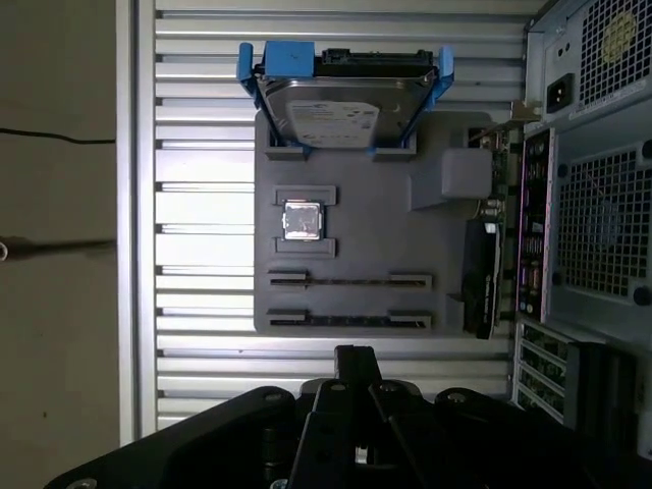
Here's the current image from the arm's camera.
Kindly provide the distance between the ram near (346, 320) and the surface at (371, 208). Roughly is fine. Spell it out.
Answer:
eleven centimetres
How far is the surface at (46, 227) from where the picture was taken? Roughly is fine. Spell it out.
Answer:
one hundred sixteen centimetres
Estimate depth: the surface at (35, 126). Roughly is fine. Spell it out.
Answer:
one hundred sixteen centimetres
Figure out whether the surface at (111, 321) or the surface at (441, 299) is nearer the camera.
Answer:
the surface at (441, 299)
